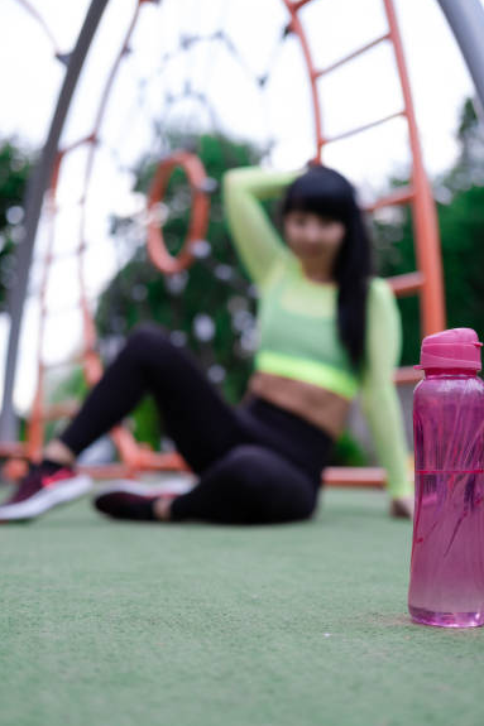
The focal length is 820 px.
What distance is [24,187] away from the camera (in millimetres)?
7154

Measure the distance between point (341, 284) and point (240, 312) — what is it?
8.13m

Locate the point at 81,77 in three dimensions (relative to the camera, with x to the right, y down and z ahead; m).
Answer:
(-0.58, -1.03, 2.96)

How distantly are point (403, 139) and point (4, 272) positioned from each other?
5625 mm

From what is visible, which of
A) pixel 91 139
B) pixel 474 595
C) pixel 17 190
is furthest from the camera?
pixel 17 190

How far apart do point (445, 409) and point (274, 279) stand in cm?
137

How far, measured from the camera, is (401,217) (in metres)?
12.4

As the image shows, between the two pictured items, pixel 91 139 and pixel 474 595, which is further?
pixel 91 139

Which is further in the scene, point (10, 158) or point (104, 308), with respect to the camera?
point (10, 158)

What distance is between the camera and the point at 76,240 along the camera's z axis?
12.7 ft

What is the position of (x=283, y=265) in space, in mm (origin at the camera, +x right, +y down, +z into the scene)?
(109, -254, 2140)

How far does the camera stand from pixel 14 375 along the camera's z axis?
11.8 ft

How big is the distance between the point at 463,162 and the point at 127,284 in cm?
1034

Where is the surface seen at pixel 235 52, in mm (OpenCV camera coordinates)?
(-24, -1192, 3148)

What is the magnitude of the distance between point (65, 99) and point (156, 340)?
1.54 meters

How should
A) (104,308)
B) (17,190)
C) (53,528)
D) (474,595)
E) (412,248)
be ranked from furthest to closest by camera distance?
1. (412,248)
2. (17,190)
3. (104,308)
4. (53,528)
5. (474,595)

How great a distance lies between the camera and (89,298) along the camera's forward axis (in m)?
3.91

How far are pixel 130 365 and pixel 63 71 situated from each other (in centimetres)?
156

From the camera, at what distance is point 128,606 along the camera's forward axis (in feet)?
2.92

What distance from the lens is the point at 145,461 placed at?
12.0 feet

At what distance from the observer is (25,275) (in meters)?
3.47

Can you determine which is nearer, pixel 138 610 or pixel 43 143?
pixel 138 610

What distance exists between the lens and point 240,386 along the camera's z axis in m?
10.8
